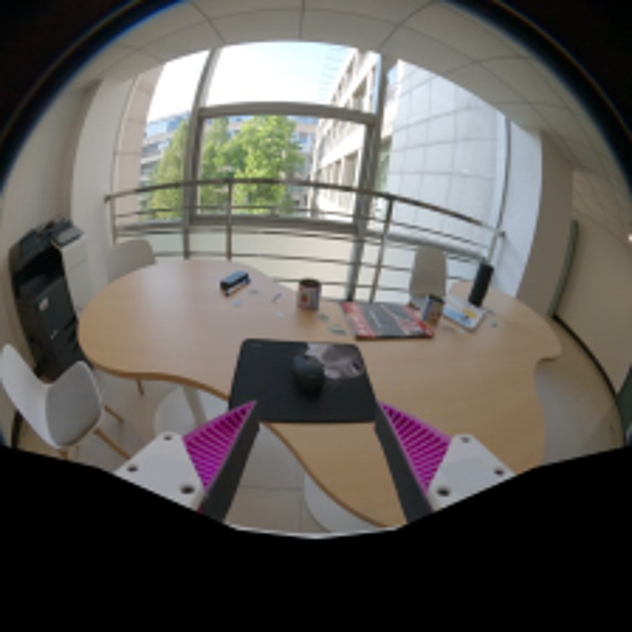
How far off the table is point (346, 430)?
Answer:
0 inches
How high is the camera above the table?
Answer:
15 inches
